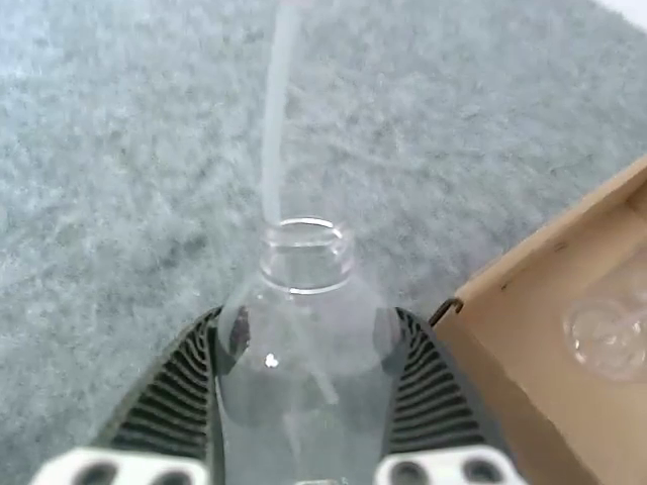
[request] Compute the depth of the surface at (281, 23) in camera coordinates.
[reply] 28.8 cm.
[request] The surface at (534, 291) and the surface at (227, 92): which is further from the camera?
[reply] The surface at (227, 92).
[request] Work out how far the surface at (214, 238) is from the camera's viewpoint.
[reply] 21.3 cm.
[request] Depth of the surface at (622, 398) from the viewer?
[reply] 19.6 cm.
